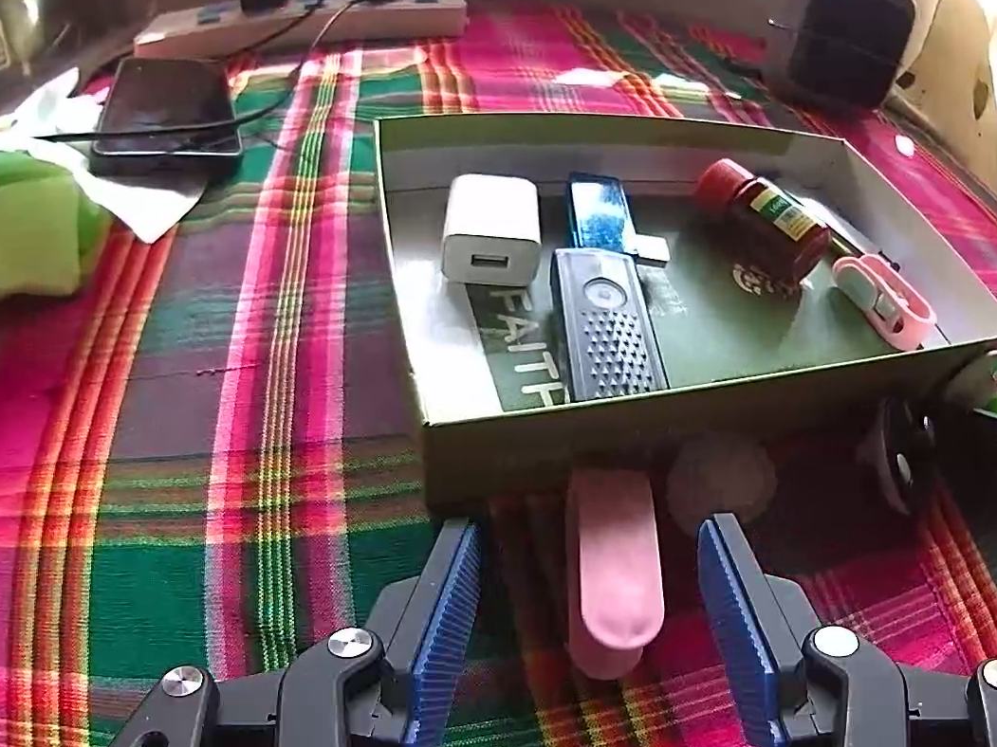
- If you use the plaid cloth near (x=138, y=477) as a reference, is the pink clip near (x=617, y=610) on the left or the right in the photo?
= right
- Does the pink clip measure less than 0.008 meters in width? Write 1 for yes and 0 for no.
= 0
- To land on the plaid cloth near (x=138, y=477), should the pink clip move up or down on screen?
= up
